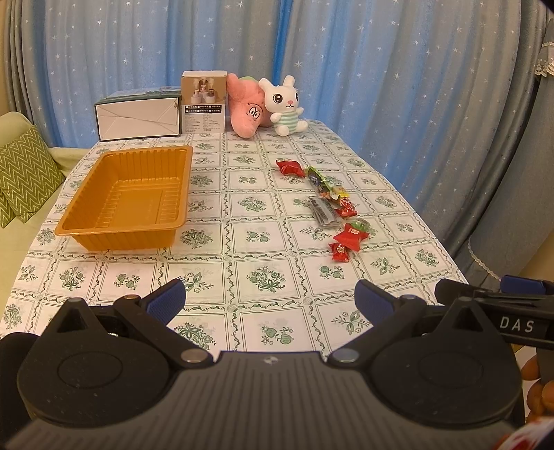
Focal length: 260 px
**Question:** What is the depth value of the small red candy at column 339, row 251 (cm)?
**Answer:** 39.4 cm

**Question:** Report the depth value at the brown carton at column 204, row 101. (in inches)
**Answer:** 26.9 in

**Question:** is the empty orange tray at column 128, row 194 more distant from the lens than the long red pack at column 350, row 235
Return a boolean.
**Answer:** true

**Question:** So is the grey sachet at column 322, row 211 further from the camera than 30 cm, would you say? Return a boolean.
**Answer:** true

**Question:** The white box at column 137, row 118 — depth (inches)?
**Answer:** 25.4 in

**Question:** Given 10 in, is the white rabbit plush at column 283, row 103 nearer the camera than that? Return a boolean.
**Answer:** false

